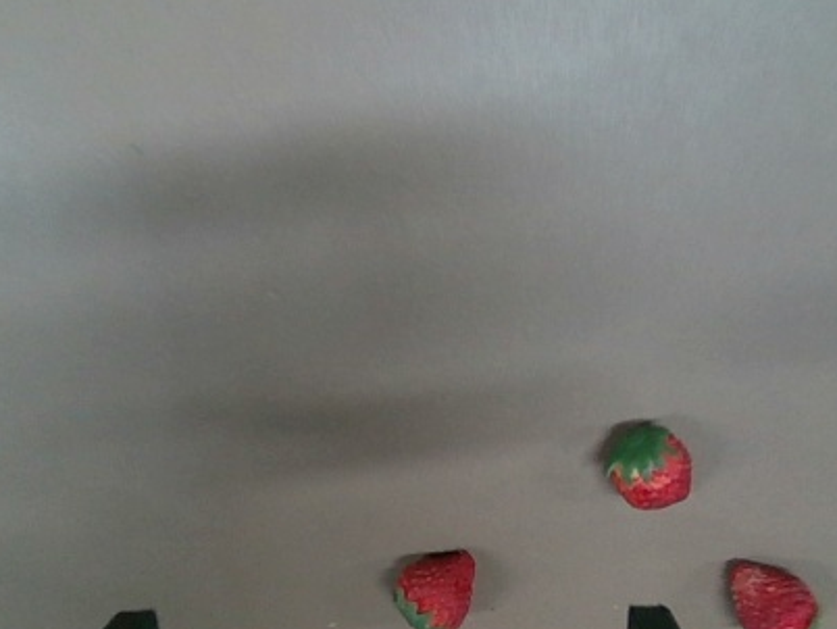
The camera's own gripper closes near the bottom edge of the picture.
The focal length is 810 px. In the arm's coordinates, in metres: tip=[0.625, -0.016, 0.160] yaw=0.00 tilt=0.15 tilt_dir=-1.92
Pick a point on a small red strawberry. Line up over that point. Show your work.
Small red strawberry: pixel (436, 582)
Spot straight below the gripper: (437, 374)
Offset right in the image ≈ -0.001 m
Offset up in the image ≈ -0.084 m
Image right, in the arm's axes = (cos(yaw), sin(yaw)) = (cos(0.00), sin(0.00)) = (1.000, 0.000)
Image up, in the arm's axes = (-sin(yaw), cos(yaw)) = (0.000, 1.000)
Move = offset right * image right + offset up * image up = -0.001 * (1.000, 0.000) + (-0.084) * (0.000, 1.000) = (-0.001, -0.084) m
Target = tip + move = (0.625, -0.016) + (-0.001, -0.084) = (0.624, -0.100) m
Length of the move = sqrt((-0.001)^2 + (-0.084)^2) = 0.084 m
Lined up before the move (within 0.02 m)? 0.084 >= 0.02, so no
